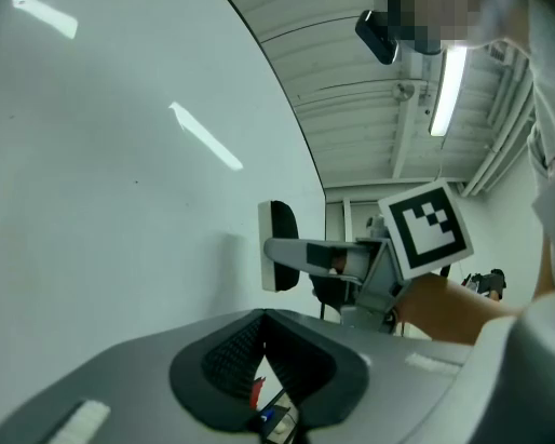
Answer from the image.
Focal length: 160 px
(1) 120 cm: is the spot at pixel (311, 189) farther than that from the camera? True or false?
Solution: false
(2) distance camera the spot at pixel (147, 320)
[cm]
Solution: about 9.4 cm
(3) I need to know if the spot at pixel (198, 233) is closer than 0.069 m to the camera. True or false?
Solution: false
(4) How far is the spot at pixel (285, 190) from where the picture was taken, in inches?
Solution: about 14.9 in
